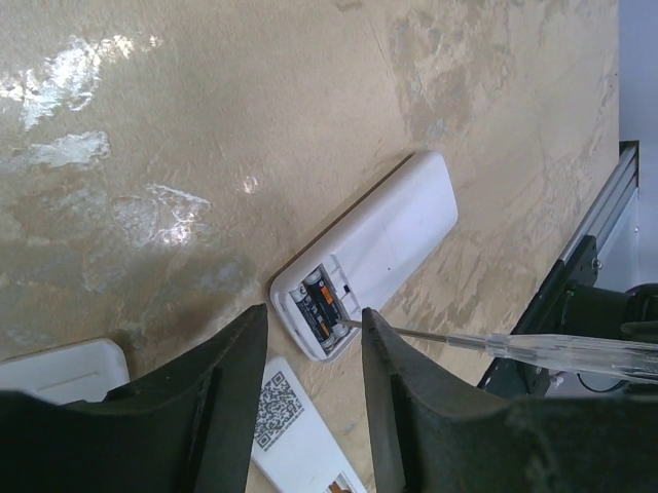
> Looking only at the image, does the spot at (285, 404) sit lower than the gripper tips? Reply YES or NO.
YES.
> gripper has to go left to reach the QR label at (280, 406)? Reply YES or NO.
YES
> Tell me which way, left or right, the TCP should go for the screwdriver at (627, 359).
From the hand's current position, the screwdriver at (627, 359) is to the right.
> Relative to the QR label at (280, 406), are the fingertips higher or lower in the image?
The fingertips are higher in the image.
